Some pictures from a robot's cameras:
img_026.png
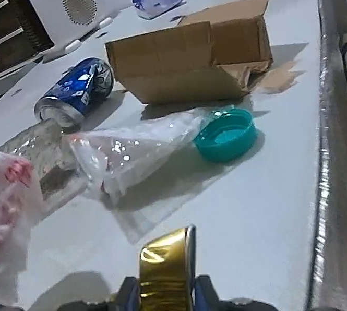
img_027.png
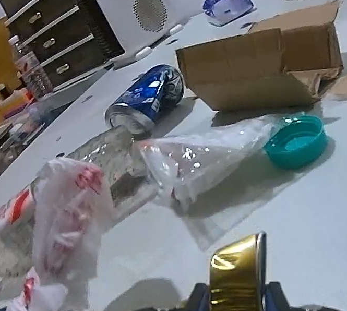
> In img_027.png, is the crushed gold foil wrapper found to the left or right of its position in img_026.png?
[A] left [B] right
[B] right
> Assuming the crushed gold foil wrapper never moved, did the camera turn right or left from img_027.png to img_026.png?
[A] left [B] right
[B] right
